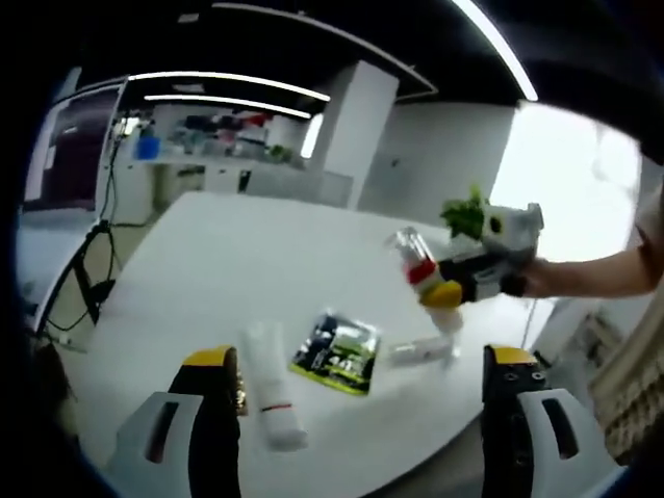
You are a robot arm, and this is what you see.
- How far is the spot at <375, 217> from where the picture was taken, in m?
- The depth is 1.301 m.
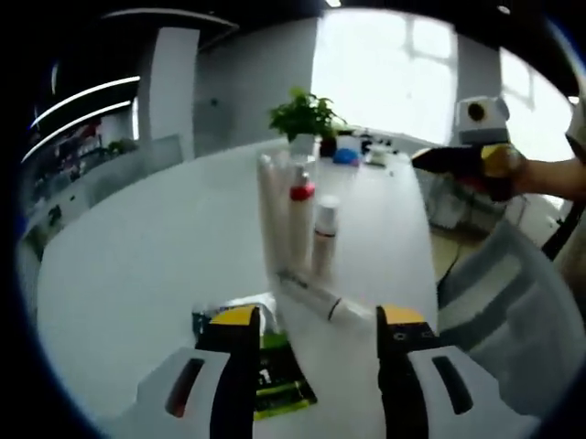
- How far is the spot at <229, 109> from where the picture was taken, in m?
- The depth is 2.359 m.
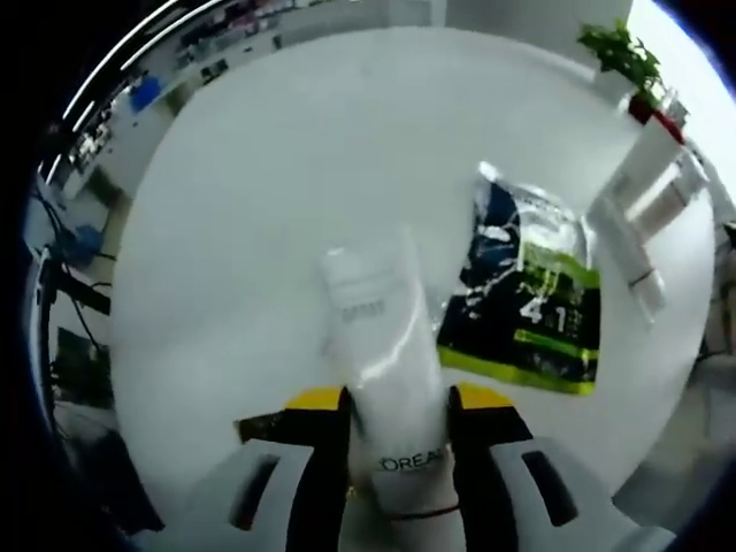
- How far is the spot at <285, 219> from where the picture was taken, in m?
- The depth is 0.167 m.
